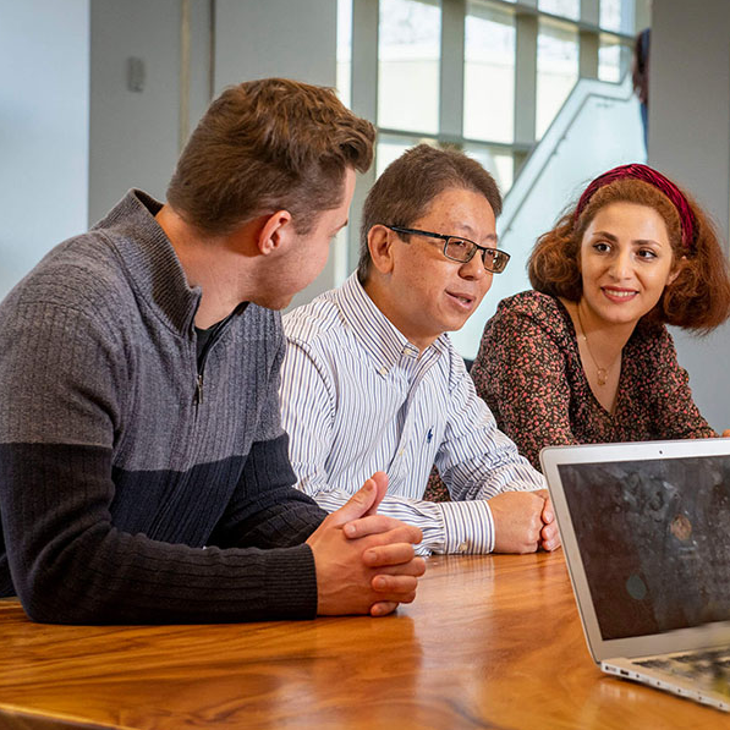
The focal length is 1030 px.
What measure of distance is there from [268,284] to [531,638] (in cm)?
60

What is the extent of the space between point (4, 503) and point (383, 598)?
41 cm

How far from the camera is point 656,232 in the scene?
2452mm

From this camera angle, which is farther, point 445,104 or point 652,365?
point 445,104

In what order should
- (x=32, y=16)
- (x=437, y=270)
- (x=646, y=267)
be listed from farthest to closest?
(x=32, y=16), (x=646, y=267), (x=437, y=270)

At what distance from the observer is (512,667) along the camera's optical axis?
0.88 metres

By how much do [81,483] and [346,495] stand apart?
30.9 inches

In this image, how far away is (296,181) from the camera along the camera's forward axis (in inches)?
50.6

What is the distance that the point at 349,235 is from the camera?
4.42 m

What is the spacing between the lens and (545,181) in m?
4.85

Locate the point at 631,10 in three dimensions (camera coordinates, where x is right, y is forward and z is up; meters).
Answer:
(1.29, 5.01, 1.72)

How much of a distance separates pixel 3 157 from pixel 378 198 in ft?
5.16

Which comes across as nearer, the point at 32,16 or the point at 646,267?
the point at 646,267

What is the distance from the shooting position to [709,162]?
483cm

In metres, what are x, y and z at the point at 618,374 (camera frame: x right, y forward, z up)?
(0.62, 2.53, -0.02)

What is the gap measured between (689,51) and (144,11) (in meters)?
2.57

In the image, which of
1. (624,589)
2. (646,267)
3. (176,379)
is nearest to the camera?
(624,589)

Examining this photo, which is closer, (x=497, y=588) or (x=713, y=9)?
(x=497, y=588)

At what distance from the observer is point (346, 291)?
2.10 m

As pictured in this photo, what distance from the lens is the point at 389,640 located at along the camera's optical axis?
3.23ft

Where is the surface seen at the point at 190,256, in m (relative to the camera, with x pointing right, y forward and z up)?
(-0.22, 1.30, 0.14)

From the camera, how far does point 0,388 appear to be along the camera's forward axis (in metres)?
1.06

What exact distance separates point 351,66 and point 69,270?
3.34 m
